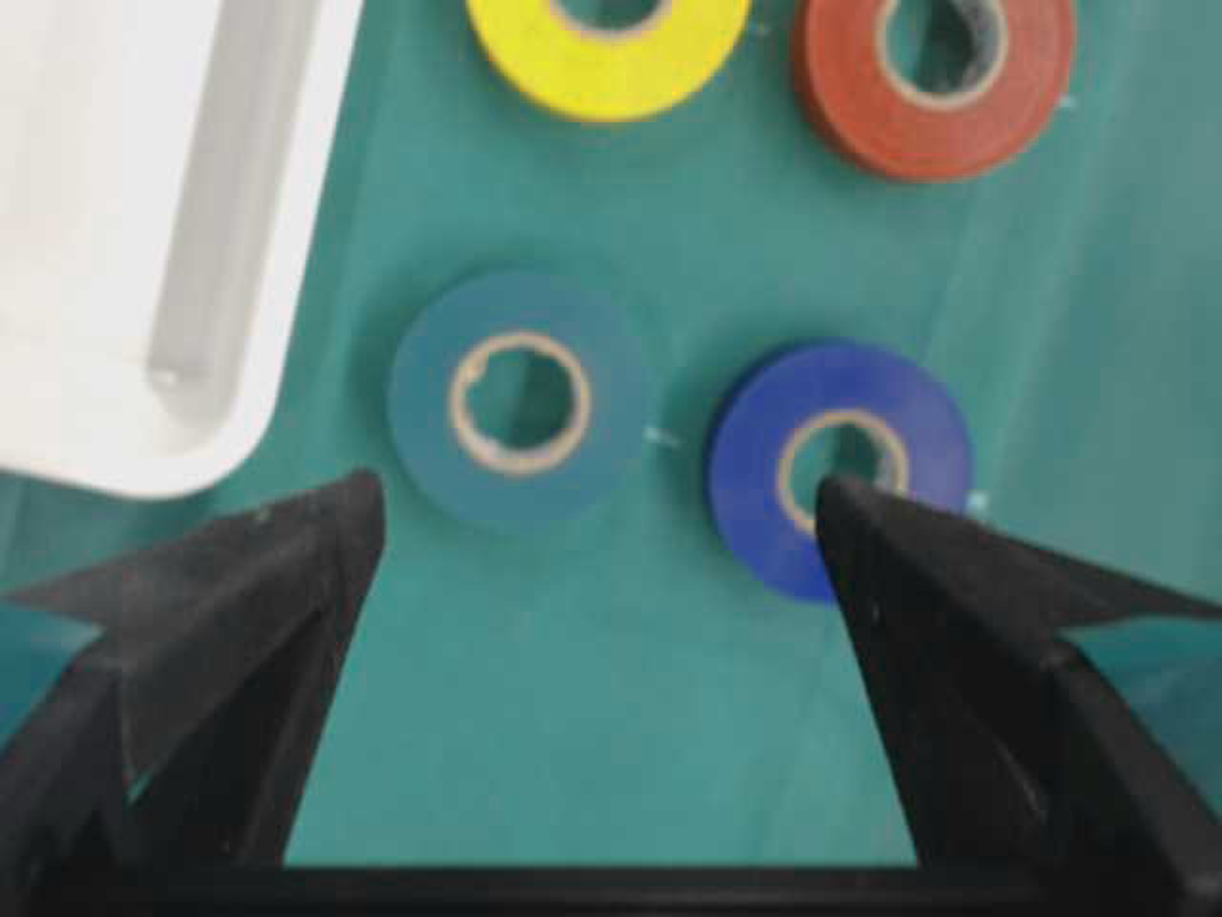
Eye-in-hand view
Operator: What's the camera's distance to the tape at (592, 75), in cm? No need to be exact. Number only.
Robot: 32
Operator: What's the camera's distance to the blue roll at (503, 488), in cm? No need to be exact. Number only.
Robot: 34
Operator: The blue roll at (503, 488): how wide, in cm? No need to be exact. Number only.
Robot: 7
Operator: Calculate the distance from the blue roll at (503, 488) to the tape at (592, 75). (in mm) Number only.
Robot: 113
